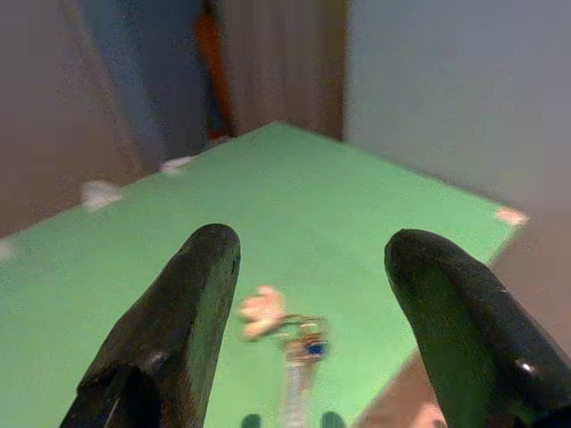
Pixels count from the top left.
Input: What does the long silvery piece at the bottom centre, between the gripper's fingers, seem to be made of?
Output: Metal, it seems
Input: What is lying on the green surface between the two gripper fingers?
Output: It looks like a bunch of keys with a small pale pinkish charm attached.
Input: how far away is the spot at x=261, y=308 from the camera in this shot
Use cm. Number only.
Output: 32.7
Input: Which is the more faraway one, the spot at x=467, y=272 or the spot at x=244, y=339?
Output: spot at x=244, y=339
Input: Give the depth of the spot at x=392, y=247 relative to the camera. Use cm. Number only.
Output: 10.2
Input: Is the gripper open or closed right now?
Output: It is open.
